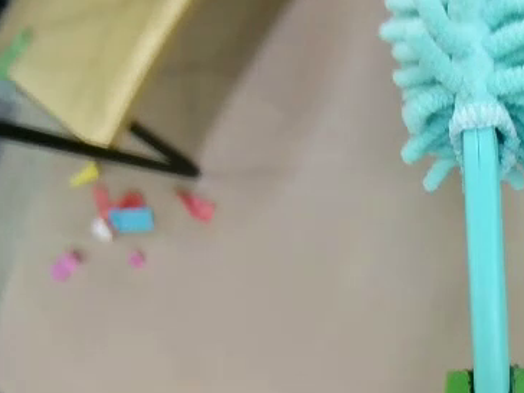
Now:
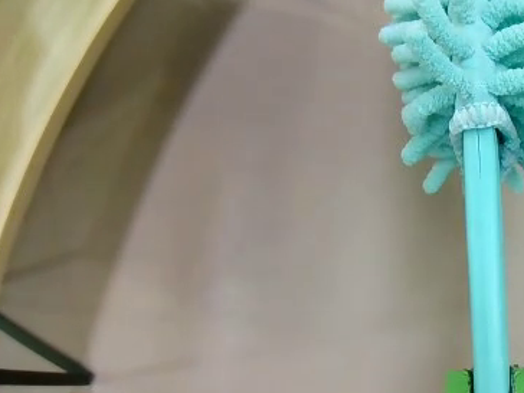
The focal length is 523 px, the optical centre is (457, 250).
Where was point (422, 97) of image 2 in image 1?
moved
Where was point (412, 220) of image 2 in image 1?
hidden
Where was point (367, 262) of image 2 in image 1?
hidden
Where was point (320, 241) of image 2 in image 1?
hidden
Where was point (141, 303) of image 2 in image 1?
[256, 117]
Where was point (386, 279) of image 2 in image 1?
hidden
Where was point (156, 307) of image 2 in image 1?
[268, 123]
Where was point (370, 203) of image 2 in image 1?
hidden
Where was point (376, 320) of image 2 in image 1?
hidden
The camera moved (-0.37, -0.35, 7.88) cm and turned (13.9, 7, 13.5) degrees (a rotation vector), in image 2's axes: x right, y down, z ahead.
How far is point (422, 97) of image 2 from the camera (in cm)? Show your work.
Match in image 1: it moved, so can't triangulate
Depth ~ 14.4 cm
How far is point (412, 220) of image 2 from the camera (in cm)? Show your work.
Match in image 1: hidden, so can't triangulate
Depth ~ 41.1 cm
